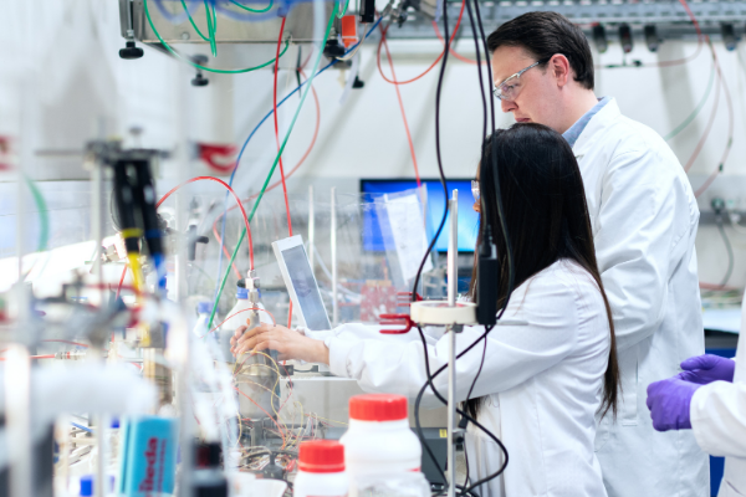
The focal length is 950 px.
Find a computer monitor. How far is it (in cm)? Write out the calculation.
Location: (432, 214)
Edges: (368, 209), (479, 218)
Span in the image = sqrt((479 - 368)**2 + (218 - 209)**2) = 111 px
True span ~ 41.2 cm
Distance = focal length * true span / span in the image = 950 * 41.2 / 111 = 352.6 cm
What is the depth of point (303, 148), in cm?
390.0
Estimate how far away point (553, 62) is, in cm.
223.3
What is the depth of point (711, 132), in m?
3.75
